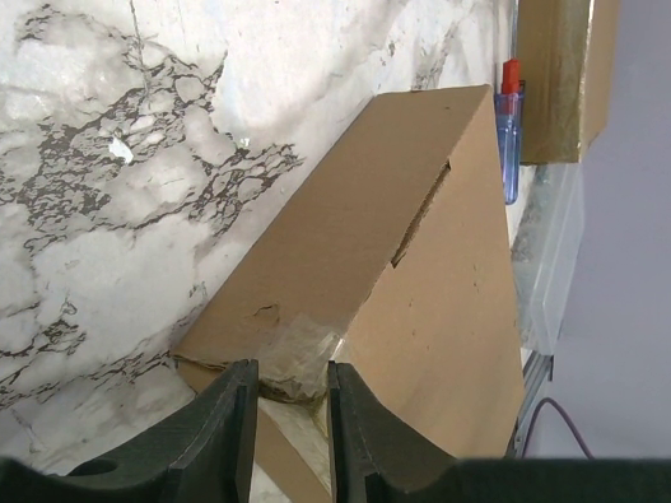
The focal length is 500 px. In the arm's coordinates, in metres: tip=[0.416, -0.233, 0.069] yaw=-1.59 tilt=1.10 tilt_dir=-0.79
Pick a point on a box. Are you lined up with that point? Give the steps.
Box: pixel (381, 271)
Where the gripper would land if lowered straight down: (289, 373)
Offset right in the picture: about 0.038 m
Offset up in the picture: about 0.028 m
Picture right, in the arm's axes = (cos(yaw), sin(yaw)) = (cos(-1.59), sin(-1.59)) = (-0.019, -1.000)
Picture up, in the arm's axes = (-sin(yaw), cos(yaw)) = (1.000, -0.019)
Move = offset right * picture right + offset up * picture up = 0.038 * (-0.019, -1.000) + 0.028 * (1.000, -0.019) = (0.027, -0.039) m
New position = tip + move = (0.416, -0.233) + (0.027, -0.039) = (0.443, -0.272) m
Distance to move = sqrt(0.027^2 + (-0.039)^2) = 0.047 m
Lined up (within 0.02 m)? 0.047 >= 0.02, so no
